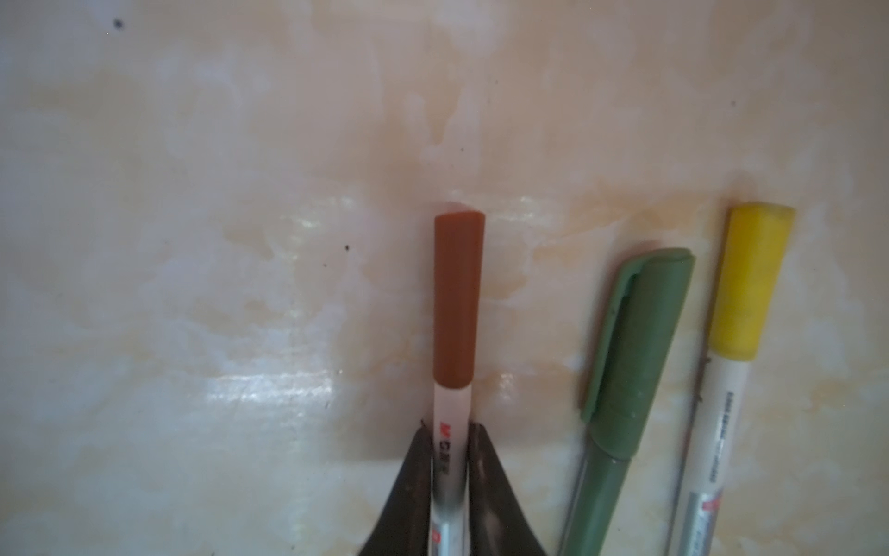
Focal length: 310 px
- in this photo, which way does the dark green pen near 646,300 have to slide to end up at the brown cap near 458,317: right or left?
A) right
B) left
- B
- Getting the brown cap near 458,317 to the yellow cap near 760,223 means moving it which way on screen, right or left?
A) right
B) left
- A
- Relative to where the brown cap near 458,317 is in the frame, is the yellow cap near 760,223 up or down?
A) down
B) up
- B
